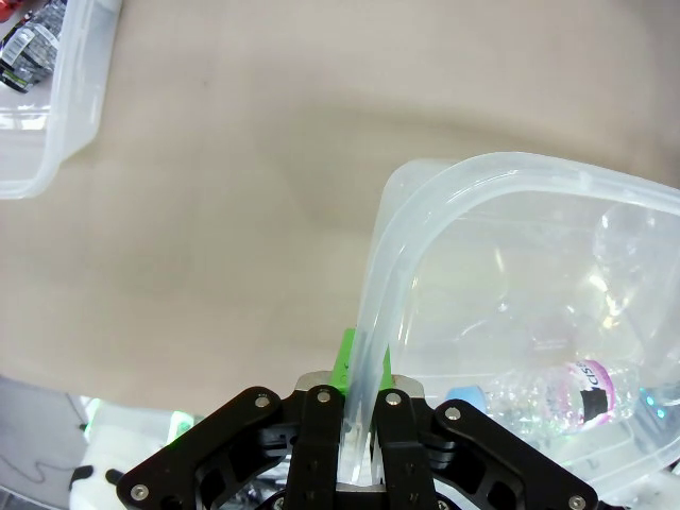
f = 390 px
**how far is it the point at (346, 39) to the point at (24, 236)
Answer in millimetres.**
About 339 millimetres.

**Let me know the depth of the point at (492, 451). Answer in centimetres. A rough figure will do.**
About 8 centimetres.

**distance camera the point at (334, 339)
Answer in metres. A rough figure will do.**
About 0.36 metres.

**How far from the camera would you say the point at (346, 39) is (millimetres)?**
About 253 millimetres.

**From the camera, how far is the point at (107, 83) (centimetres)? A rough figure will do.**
About 24 centimetres.

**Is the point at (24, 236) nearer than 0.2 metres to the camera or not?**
No.

